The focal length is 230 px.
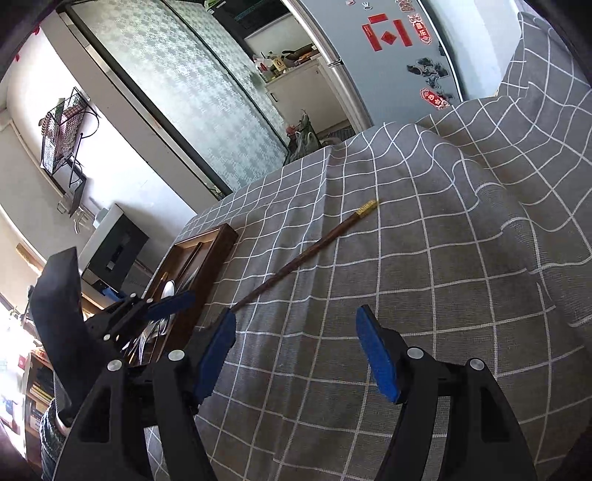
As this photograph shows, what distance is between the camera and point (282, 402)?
5.39 inches

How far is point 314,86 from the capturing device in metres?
1.582

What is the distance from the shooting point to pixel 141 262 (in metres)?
1.090

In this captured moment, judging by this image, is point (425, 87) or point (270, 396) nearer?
point (270, 396)

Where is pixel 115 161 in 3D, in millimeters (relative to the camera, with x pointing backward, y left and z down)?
(-609, 682, -335)

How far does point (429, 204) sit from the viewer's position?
17.4cm

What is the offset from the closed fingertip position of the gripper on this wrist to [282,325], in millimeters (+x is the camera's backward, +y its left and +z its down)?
(-54, 12, 27)

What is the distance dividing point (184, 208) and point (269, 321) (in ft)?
2.428

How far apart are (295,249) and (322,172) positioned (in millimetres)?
137

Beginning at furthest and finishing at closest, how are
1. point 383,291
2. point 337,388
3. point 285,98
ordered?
point 285,98 > point 383,291 > point 337,388

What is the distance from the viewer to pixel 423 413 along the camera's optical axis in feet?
0.149

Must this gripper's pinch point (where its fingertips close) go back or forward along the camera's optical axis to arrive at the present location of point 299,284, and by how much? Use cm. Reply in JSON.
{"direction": "forward", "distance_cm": 7.3}

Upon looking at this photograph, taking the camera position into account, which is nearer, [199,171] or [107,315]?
[107,315]

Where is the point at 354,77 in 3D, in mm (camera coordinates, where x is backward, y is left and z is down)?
(-547, -187, -542)

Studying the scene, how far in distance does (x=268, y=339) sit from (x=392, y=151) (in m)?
0.248

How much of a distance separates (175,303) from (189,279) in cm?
10.3

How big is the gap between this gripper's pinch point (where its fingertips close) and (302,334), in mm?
47

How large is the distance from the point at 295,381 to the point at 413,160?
24.1 centimetres

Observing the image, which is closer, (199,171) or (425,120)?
(425,120)

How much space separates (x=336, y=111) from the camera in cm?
174.4

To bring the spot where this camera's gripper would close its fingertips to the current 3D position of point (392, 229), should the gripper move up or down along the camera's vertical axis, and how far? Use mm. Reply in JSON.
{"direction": "up", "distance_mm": 53}

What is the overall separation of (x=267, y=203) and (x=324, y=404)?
0.283m

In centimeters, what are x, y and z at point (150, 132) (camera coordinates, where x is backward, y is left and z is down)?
(-64.3, 54.4, -44.1)

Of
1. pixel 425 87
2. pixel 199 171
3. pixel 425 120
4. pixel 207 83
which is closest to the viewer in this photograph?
pixel 425 120

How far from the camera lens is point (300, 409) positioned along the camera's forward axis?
0.416 feet

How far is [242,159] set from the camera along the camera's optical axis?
1190mm

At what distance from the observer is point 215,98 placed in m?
1.083
